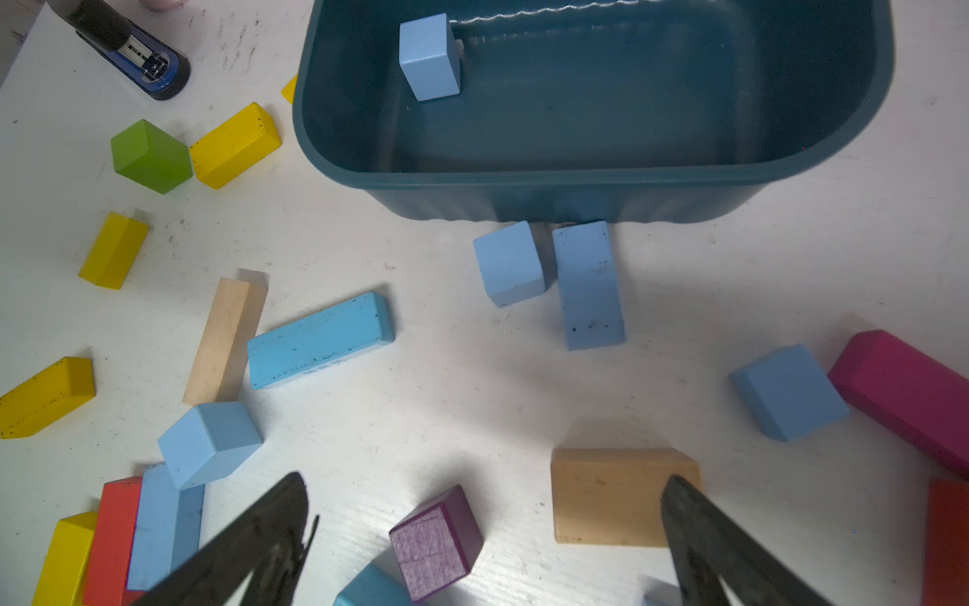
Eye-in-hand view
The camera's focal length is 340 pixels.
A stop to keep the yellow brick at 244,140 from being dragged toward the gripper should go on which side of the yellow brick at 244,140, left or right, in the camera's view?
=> right
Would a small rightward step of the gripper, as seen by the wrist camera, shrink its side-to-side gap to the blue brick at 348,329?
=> no
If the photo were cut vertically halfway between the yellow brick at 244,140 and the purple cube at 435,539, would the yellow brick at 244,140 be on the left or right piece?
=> left
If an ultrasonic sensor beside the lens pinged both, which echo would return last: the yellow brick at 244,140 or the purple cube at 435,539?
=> the yellow brick
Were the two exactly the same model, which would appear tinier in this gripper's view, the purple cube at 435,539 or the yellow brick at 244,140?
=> the yellow brick
